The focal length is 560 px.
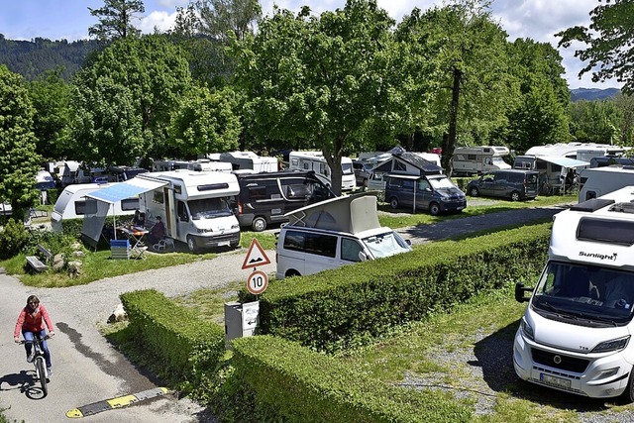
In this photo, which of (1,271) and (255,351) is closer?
(255,351)

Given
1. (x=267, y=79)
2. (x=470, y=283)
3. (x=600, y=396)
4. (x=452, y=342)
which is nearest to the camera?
(x=600, y=396)

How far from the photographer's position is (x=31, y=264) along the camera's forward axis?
57.6ft

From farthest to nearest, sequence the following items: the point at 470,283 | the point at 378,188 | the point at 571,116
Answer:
1. the point at 571,116
2. the point at 378,188
3. the point at 470,283

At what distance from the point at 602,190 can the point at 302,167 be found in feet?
72.5

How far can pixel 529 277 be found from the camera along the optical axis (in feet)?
44.4

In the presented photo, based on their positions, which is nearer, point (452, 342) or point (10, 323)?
point (452, 342)

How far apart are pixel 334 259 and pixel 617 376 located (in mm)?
6413

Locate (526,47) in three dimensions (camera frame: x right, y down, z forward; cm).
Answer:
(2392, -1877, 6444)

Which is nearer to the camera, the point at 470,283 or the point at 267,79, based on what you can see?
the point at 470,283

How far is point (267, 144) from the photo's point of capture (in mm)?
50594

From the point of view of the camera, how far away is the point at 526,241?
1334 cm

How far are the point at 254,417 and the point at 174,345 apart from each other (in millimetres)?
2394

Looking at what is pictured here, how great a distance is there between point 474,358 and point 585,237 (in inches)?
105

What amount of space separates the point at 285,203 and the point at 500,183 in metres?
14.3

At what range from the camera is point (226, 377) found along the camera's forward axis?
8484mm

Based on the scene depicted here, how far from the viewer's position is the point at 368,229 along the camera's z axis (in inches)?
516

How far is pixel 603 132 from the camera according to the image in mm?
62281

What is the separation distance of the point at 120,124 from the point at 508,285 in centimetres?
2586

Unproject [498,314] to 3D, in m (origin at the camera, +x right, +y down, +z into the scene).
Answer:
(3.68, 2.09, 11.43)

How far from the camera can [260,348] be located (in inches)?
309

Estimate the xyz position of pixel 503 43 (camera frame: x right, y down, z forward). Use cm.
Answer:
(1289, -1163, 3897)

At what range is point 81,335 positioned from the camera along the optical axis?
11828mm
